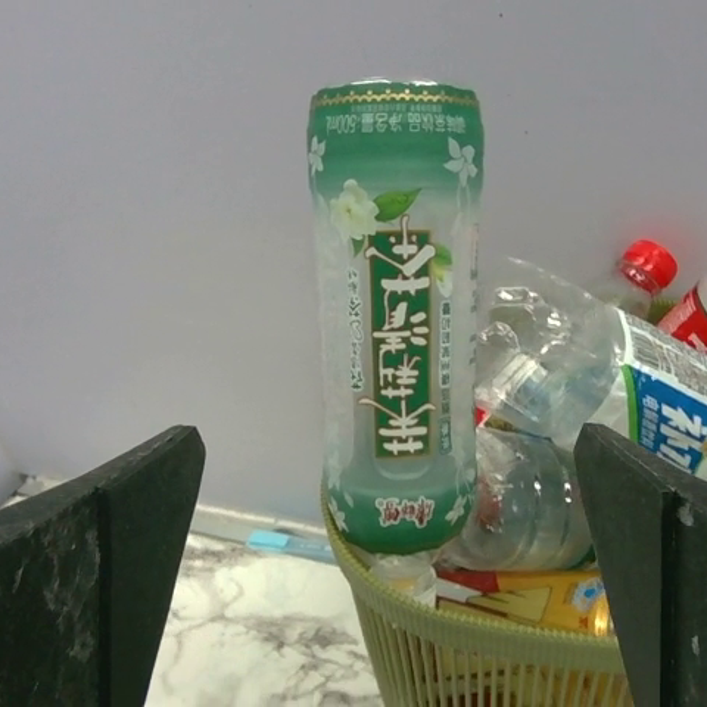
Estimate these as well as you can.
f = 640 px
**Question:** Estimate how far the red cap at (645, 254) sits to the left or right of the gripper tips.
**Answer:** Just about 14.8 centimetres right.

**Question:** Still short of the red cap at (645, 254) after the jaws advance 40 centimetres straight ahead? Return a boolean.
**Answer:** false

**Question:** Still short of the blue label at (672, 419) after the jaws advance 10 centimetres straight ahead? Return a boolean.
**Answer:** false

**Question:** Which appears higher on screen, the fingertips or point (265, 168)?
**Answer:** In the camera image, point (265, 168) appears higher than the fingertips.

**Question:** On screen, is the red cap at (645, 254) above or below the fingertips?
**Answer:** In the picture, the red cap at (645, 254) is above the fingertips.

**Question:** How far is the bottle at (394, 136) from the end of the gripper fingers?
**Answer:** My estimate: 10.7 centimetres.

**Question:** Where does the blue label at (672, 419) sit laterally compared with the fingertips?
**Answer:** Roughly 12.3 centimetres right for the blue label at (672, 419).

